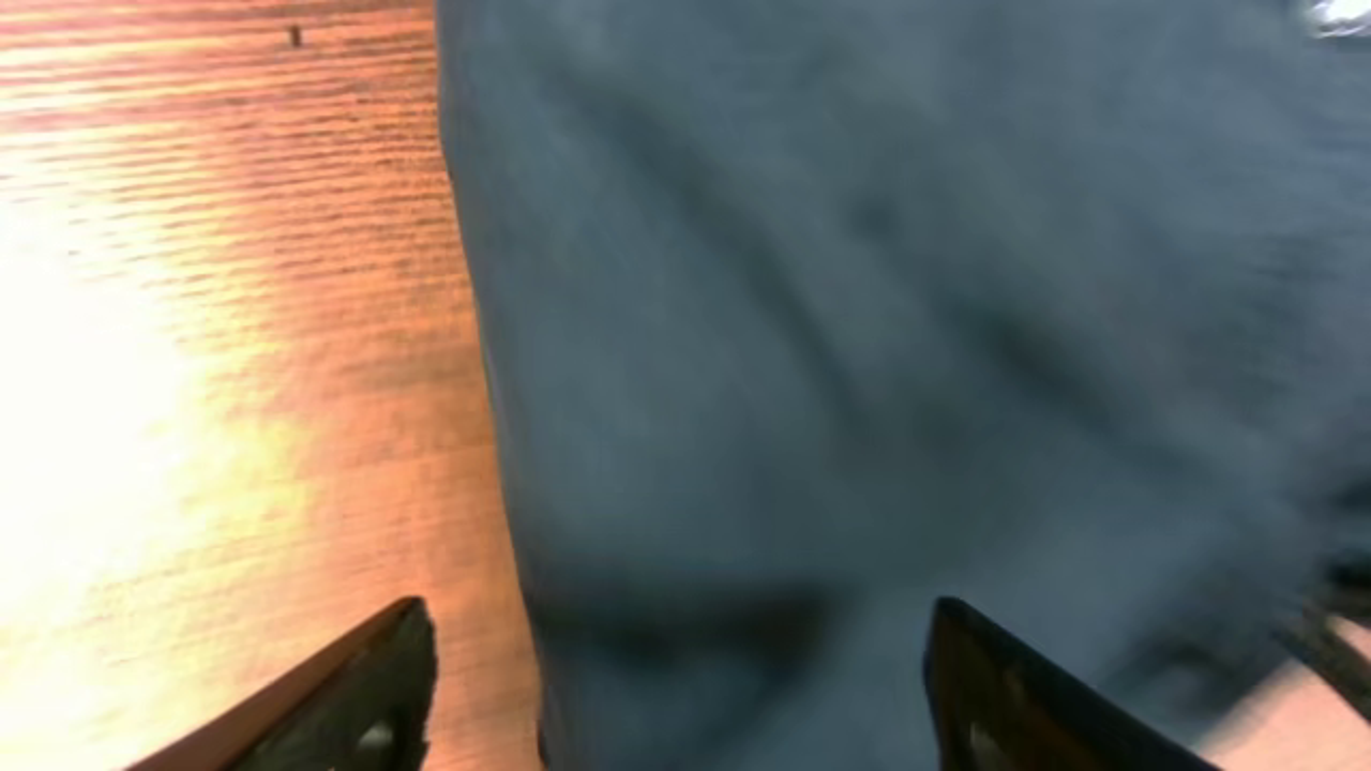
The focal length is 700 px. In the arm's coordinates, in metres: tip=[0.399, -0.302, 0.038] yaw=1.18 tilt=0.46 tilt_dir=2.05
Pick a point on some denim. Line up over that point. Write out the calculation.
Denim: pixel (915, 253)
Going straight down, the gripper lands at: (616, 537)
Gap right in the picture ≈ 0.064 m
Gap up in the picture ≈ 0.057 m
Picture right, in the arm's axes = (cos(yaw), sin(yaw)) = (cos(1.18), sin(1.18)) = (0.381, 0.925)
Picture up, in the arm's axes = (-sin(yaw), cos(yaw)) = (-0.925, 0.381)
Move = gap right · picture right + gap up · picture up = 0.064 · (0.381, 0.925) + 0.057 · (-0.925, 0.381) = (-0.028, 0.081) m
New position = tip + move = (0.399, -0.302) + (-0.028, 0.081) = (0.371, -0.221) m
Length of the move = √((-0.028)² + 0.081²) = 0.086 m
Lined up already (within 0.02 m)? 0.086 ≥ 0.02, so no
